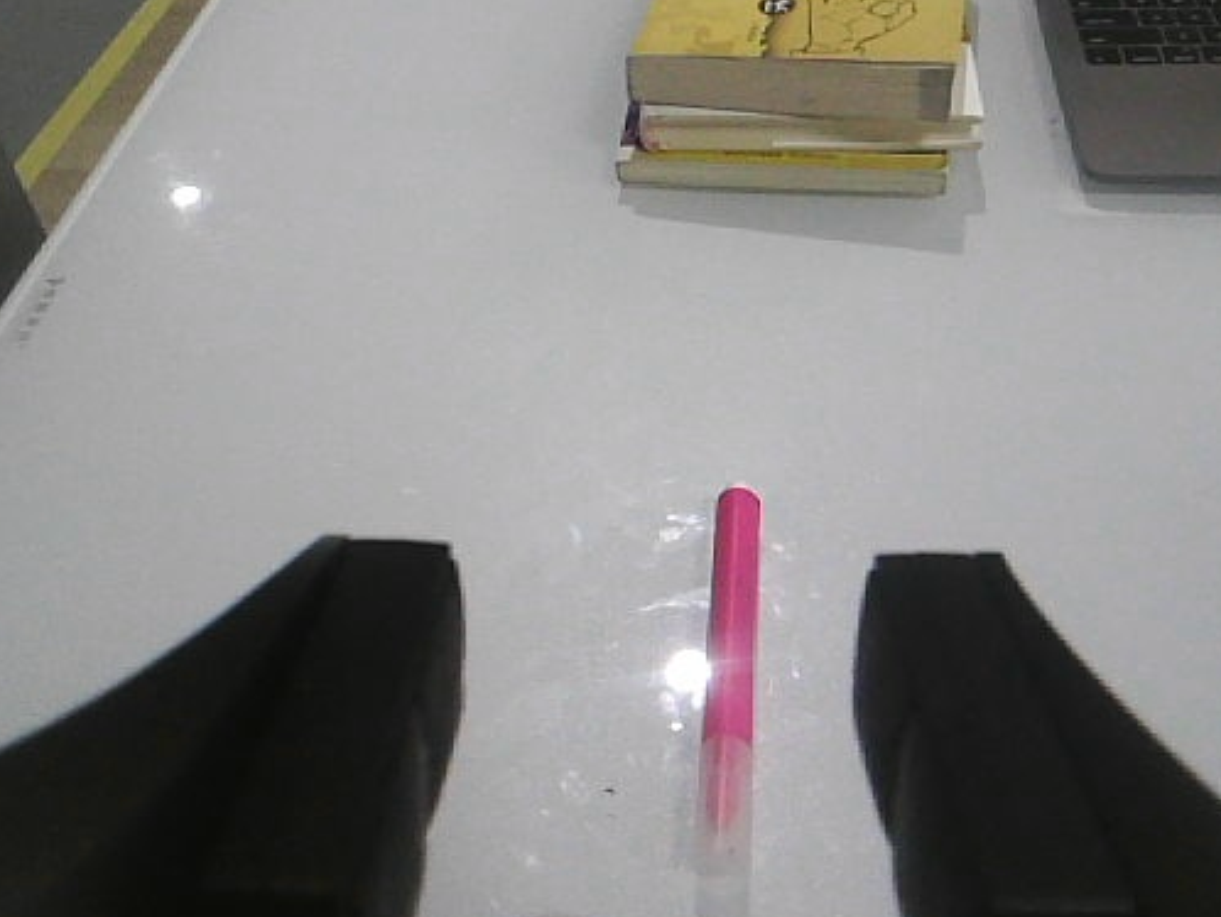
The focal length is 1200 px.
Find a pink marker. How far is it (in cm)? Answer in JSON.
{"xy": [734, 574], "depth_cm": 39.9}
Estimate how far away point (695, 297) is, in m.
0.515
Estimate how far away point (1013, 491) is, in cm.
43.6
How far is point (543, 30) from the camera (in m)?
0.677
